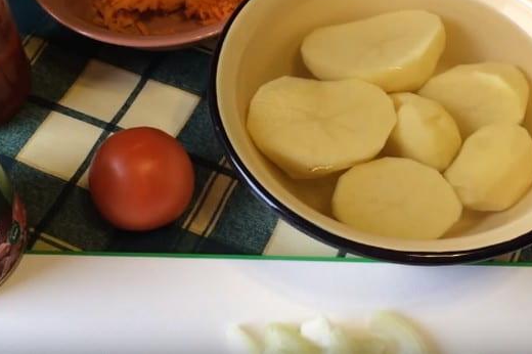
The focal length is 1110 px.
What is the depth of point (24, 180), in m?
0.709
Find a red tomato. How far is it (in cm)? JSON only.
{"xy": [141, 179], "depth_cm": 65.9}
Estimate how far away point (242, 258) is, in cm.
67.4
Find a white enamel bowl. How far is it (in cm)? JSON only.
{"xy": [471, 38], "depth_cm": 73.9}
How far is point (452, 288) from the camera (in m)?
0.663
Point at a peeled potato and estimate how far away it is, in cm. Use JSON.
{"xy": [319, 124], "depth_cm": 66.9}
